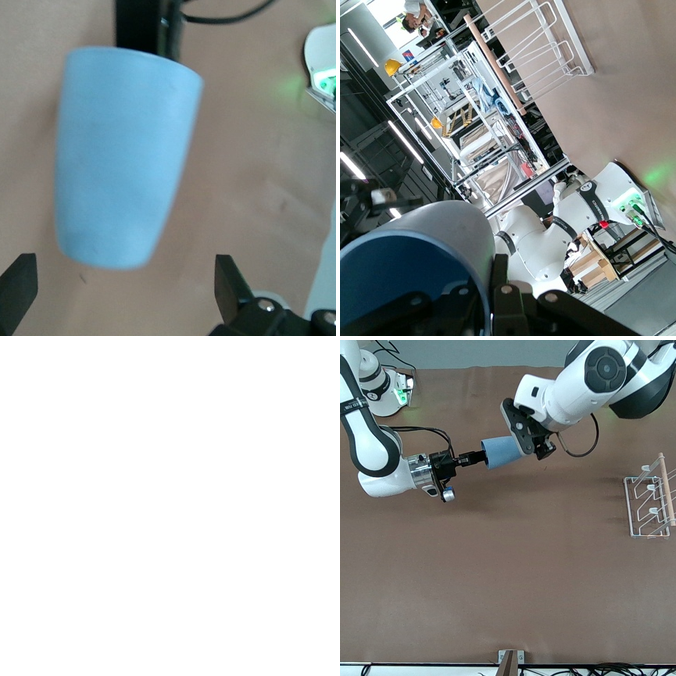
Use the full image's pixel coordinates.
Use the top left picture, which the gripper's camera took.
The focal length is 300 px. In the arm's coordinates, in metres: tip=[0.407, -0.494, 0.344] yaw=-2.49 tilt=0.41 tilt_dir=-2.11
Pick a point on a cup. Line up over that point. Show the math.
Cup: at (123, 163)
Where the gripper would land: (117, 265)
Offset right in the image ≈ 0.001 m
Offset up in the image ≈ 0.059 m
Image right, in the arm's axes = (cos(yaw), sin(yaw)) = (cos(-2.49), sin(-2.49)) = (-0.795, -0.606)
Image up, in the arm's axes = (-sin(yaw), cos(yaw)) = (0.606, -0.795)
Move = offset right · image right + offset up · image up = 0.001 · (-0.795, -0.606) + 0.059 · (0.606, -0.795) = (0.035, -0.048) m
Target = tip + move = (0.407, -0.494) + (0.035, -0.048) = (0.442, -0.542) m
Distance to move = √(0.035² + (-0.048)²) = 0.059 m
Lined up already (within 0.02 m)? 0.059 ≥ 0.02, so no
